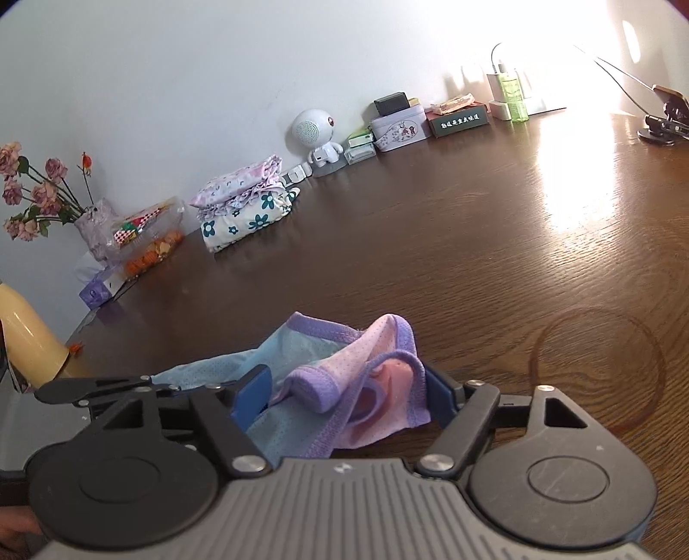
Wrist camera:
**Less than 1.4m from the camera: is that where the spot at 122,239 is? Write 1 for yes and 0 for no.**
1

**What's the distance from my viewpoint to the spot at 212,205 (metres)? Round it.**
0.45

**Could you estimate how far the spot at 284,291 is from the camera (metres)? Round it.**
0.30

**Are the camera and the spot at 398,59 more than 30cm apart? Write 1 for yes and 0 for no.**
1

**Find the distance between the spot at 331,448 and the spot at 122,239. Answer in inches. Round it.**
27

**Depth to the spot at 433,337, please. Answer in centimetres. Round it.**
18

